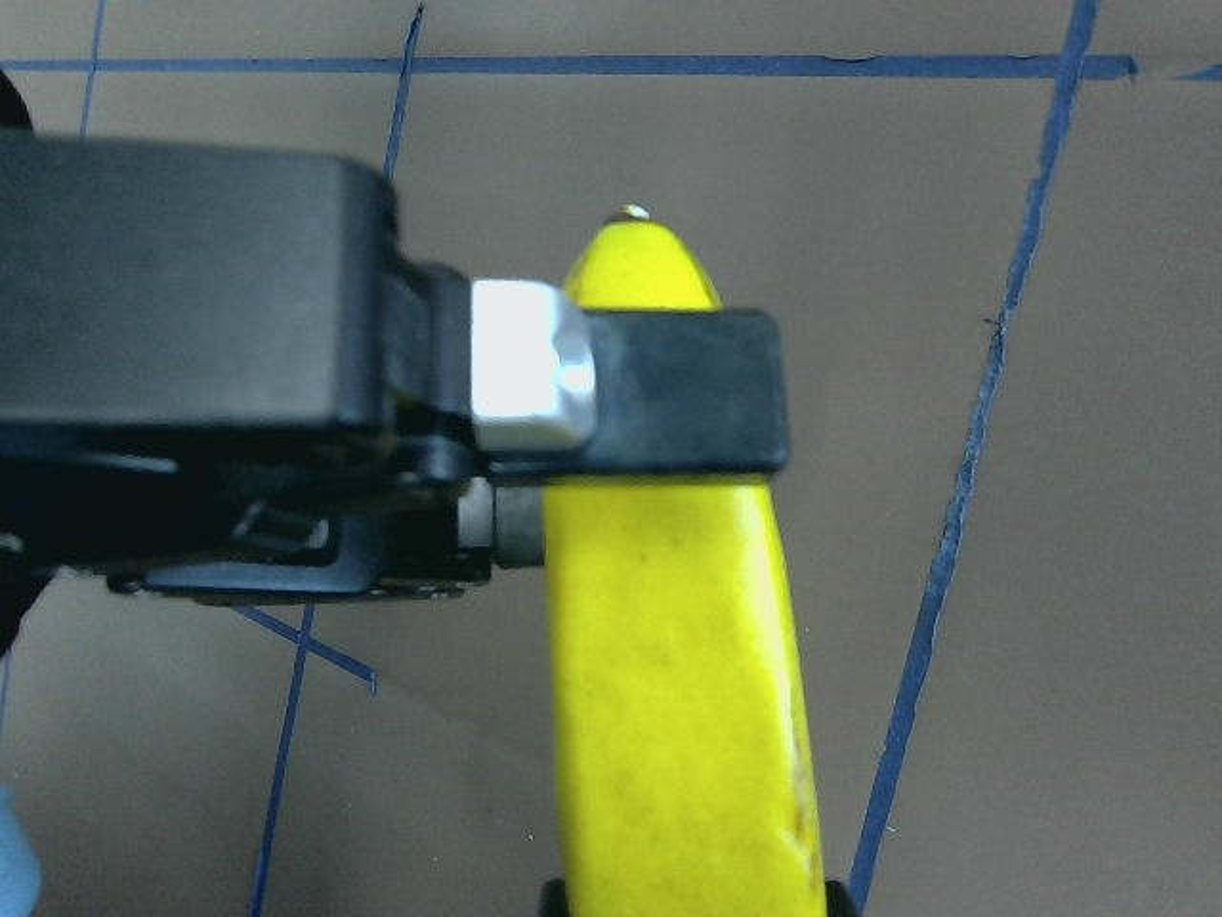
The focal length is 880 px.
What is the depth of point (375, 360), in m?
0.081
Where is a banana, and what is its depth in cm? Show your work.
Position in the image: (684, 782)
Edges: (555, 707), (803, 694)
Span in the image = √((803 − 555)² + (707 − 694)²) = 248 px
Physical span ≈ 3.5 cm
Depth = focal length × physical span / span in the image = 880 × 3.5 / 248 = 12.4 cm
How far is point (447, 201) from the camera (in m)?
0.557
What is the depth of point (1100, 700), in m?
0.363
